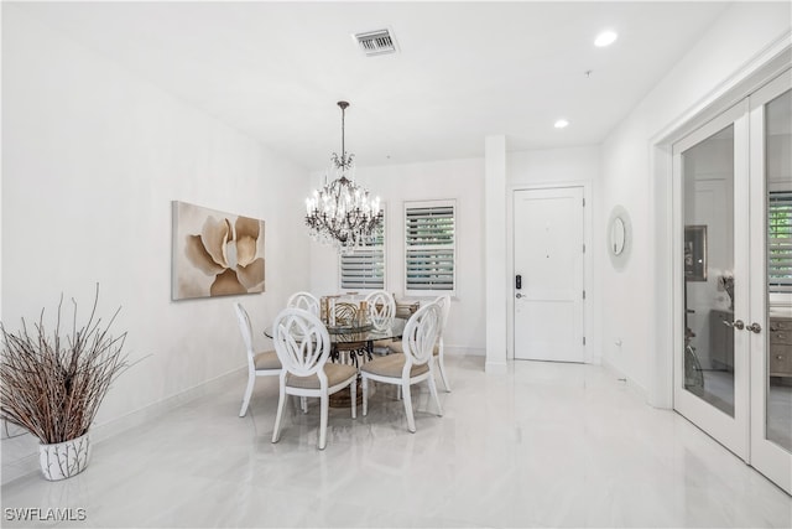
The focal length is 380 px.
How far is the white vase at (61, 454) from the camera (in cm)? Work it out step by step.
Opposite edges: (39, 463), (90, 451)
Real size ~ 31.3 cm
Apparent size = sqrt((90 - 39)**2 + (463 - 451)**2) = 52 px
Depth = focal length * real size / apparent size = 380 * 31.3 / 52 = 228.7 cm
